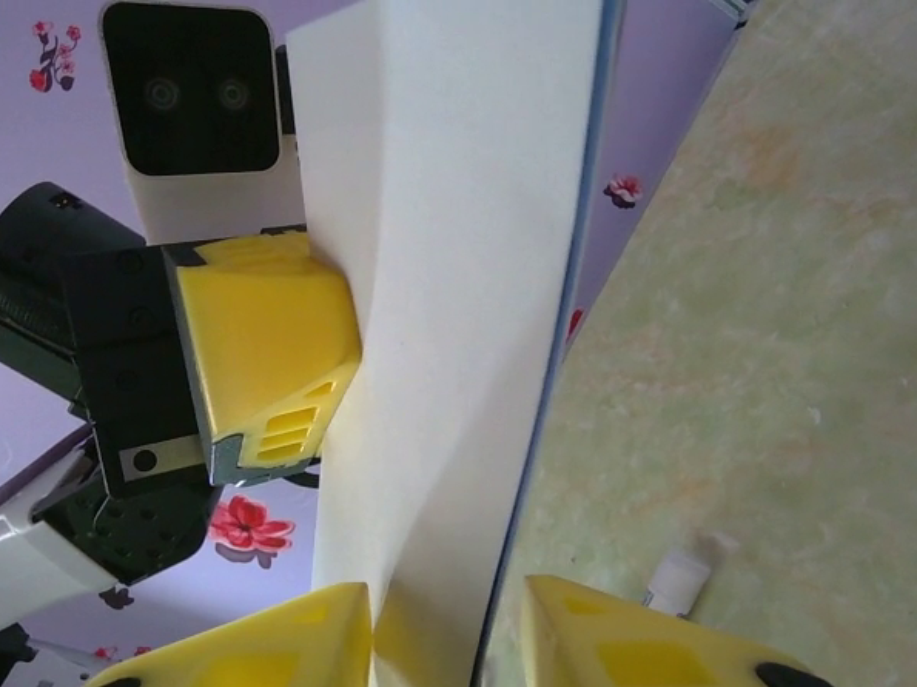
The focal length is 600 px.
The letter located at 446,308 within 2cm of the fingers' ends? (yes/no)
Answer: No.
